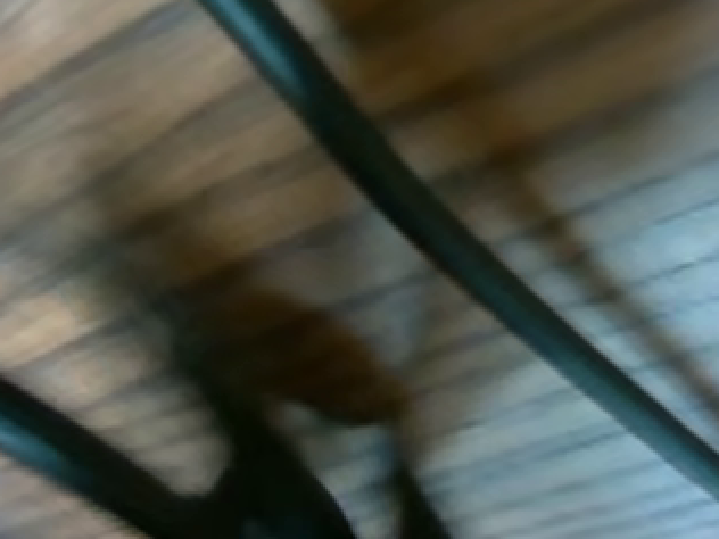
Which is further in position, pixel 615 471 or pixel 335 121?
pixel 615 471

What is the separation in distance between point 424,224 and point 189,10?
0.03 metres

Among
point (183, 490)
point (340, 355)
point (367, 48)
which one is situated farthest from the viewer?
point (183, 490)

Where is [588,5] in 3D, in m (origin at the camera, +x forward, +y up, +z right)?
(0.059, 0.022, 0.019)

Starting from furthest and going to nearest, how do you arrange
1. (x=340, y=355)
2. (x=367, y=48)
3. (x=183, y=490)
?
(x=183, y=490) > (x=340, y=355) > (x=367, y=48)

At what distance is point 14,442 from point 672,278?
3.00 inches

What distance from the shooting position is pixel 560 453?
9.5 cm

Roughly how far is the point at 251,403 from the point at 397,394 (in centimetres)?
1.9

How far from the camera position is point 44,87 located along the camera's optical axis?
6.8 centimetres

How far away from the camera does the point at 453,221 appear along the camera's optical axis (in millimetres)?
73

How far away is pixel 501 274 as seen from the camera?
7.6cm

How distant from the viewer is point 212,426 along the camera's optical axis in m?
0.10

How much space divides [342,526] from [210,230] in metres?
0.05

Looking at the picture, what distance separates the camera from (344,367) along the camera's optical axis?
3.49 inches

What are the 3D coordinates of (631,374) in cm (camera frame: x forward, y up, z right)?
(8.5, -1.2, 3.1)

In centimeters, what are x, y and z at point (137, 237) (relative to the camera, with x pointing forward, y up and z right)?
(7.9, 0.4, -2.4)

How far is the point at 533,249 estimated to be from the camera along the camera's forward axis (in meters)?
0.07

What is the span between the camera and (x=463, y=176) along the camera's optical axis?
0.07 metres

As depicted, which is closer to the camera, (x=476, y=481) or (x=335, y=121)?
(x=335, y=121)

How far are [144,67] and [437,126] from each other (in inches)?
1.08

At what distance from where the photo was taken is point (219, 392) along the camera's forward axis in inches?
3.70

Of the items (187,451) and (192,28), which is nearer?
(192,28)
